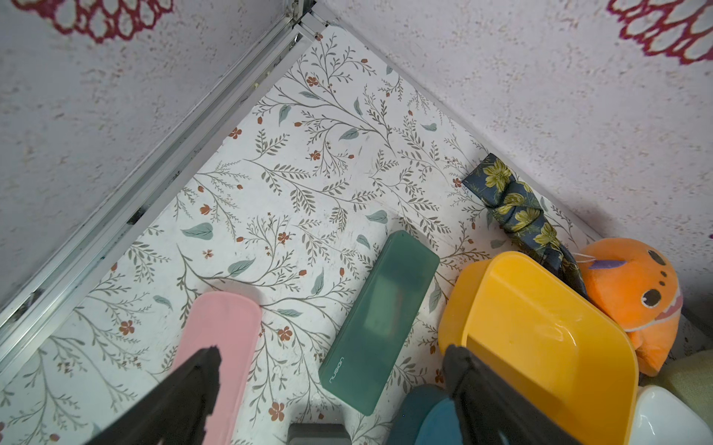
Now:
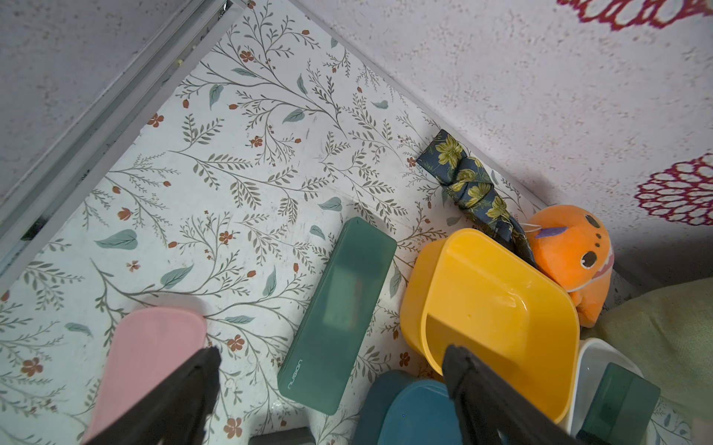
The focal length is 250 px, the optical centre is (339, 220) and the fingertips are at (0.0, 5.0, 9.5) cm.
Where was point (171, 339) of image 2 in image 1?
[232, 321]
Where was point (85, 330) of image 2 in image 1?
[167, 303]
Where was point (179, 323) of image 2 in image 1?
[240, 308]
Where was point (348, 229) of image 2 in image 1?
[392, 241]
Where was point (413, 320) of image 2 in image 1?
[453, 338]
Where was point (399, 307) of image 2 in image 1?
[438, 323]
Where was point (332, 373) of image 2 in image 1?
[370, 376]
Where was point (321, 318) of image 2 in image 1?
[362, 322]
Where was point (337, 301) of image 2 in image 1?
[378, 308]
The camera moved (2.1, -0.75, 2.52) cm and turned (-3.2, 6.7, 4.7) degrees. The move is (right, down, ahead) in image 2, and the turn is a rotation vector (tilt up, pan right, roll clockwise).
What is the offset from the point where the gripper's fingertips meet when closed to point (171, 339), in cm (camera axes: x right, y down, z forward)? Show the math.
Match in image 1: (232, 321)
Lens distortion: small
Without the rotation = (232, 321) rotated by (3.2, -6.7, -4.7) degrees = (207, 320)
Shift in x = 207 - 171 = 36 px
Pixels from centre = 207 - 339 = -132 px
Depth = (focal length × move right - pixels from centre × move ahead) / shift = (250 × 2.1 - (-132) × 2.52) / 36 = (525 - (-332.64)) / 36 = 857.64 / 36 = 23.8 cm
Right of the camera ≈ -16.0 cm
Down from the camera ≈ 10.7 cm
Offset = (right, down, depth) - fingertips = (-16.0, 10.7, 23.8) - (0.0, 5.0, 9.5) = (-16.0, 5.7, 14.3) cm
Would closing now pinch that exact spot? no
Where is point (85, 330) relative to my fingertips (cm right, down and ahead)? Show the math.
Match in image 1: (167, 303)
Lens distortion: small
Without the rotation = (167, 303) rotated by (3.2, -6.7, -4.7) degrees = (132, 311)
Shift in x = 132 - 85 = 47 px
Pixels from centre = 132 - 339 = -207 px
Depth = (focal length × move right - pixels from centre × move ahead) / shift = (250 × 2.1 - (-207) × 2.52) / 47 = (525 - (-521.64)) / 47 = 1046.64 / 47 = 22.3 cm
Right of the camera ≈ -22.8 cm
Down from the camera ≈ 9.3 cm
Offset = (right, down, depth) - fingertips = (-22.8, 9.3, 22.3) - (0.0, 5.0, 9.5) = (-22.8, 4.3, 12.8) cm
Would closing now pinch that exact spot? no
